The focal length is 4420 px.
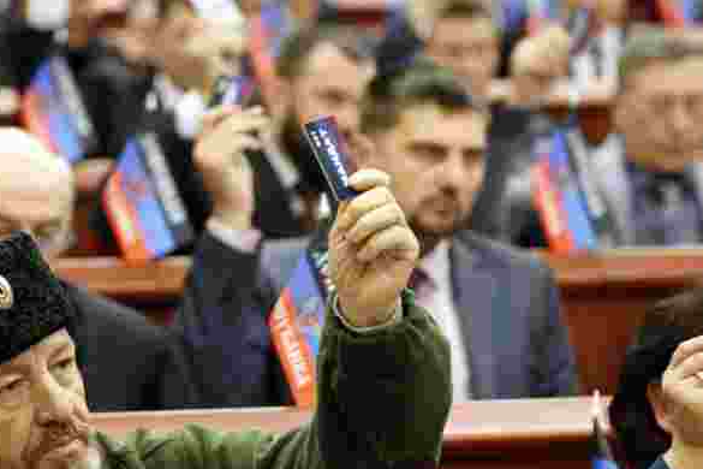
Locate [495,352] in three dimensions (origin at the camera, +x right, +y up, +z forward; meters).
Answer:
(0.28, -0.23, 8.74)

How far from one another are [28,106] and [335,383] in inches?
301

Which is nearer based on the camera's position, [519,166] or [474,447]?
[474,447]

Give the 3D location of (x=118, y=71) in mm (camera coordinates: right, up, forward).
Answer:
(-782, 547, 14830)

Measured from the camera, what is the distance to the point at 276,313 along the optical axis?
286 inches

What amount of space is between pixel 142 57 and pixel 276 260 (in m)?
7.09

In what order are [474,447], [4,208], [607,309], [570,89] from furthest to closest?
[570,89] → [607,309] → [4,208] → [474,447]

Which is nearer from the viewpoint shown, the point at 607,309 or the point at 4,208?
the point at 4,208

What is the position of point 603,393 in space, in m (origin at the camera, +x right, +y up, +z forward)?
(0.55, -0.35, 9.58)

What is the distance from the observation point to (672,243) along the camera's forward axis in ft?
38.2

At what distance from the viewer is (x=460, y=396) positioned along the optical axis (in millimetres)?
8635

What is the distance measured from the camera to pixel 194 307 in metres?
8.55

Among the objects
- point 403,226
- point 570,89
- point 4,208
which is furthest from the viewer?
point 570,89

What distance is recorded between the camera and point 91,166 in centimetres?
1245

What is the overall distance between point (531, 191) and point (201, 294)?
2.82m

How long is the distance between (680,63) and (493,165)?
0.59 meters

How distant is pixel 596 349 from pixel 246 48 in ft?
11.9

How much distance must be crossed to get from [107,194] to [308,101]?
1517 millimetres

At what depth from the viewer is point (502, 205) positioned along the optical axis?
11.6m

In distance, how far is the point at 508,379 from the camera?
8.70m

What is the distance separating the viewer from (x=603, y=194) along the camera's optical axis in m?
11.8

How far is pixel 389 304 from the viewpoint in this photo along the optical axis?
5.08 meters

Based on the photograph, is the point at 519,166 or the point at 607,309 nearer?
the point at 607,309
